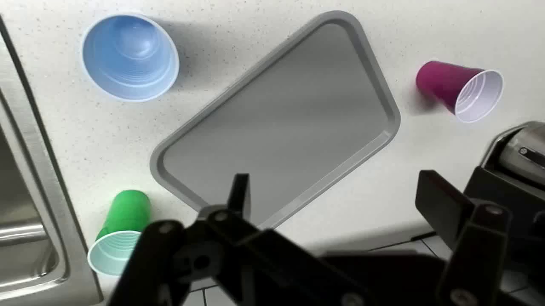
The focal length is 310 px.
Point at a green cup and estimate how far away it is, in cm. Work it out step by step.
Pixel: (127, 218)
Opposite edges: (100, 273), (140, 191)
Apparent size = √((140 − 100)² + (273 − 191)²) = 91 px
Actual size ≈ 13.4 cm
Distance from the camera = focal length × actual size / apparent size = 310 × 13.4 / 91 = 45.6 cm
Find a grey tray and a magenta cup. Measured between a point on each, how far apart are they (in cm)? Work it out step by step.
Grey tray: at (301, 120), depth ≈ 55.7 cm
Magenta cup: at (474, 96), depth ≈ 54.6 cm
Offset in the image plane ≈ 30.5 cm
Depth offset = 55.7 − 54.6 = 1.1 cm
Distance = √(offset in the image plane² + depth offset²) = √(30.5² + 1.1²) = 30.5 cm
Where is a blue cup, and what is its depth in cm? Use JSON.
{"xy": [131, 60], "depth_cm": 41.6}
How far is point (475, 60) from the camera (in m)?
0.61
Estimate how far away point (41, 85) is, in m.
0.41
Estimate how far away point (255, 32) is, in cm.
45.9
